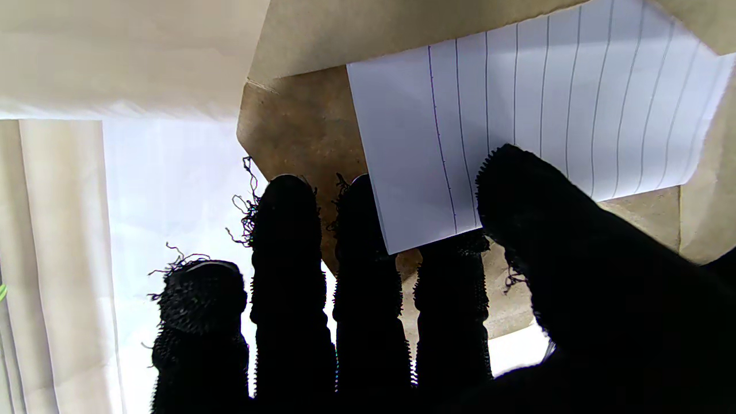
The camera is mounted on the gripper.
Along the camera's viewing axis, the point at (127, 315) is 0.435 meters out.
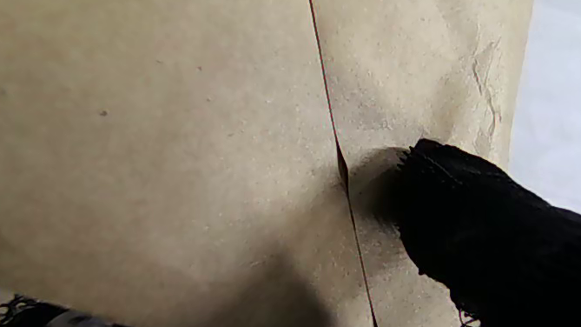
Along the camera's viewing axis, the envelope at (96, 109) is 0.076 meters out.
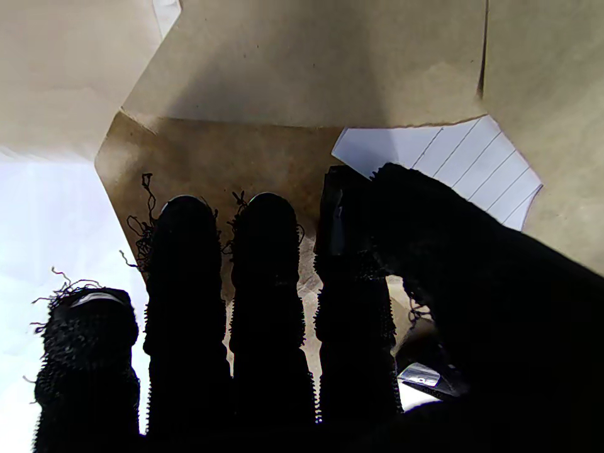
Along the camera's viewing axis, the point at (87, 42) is 0.382 meters out.
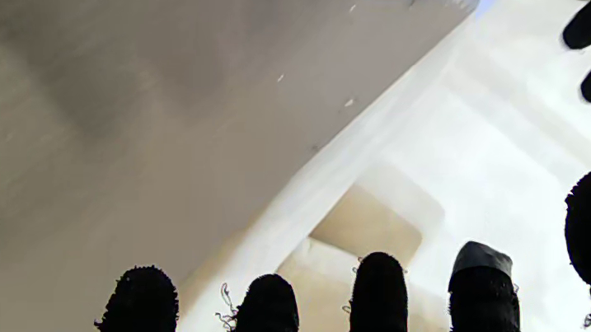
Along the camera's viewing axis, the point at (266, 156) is 0.413 meters out.
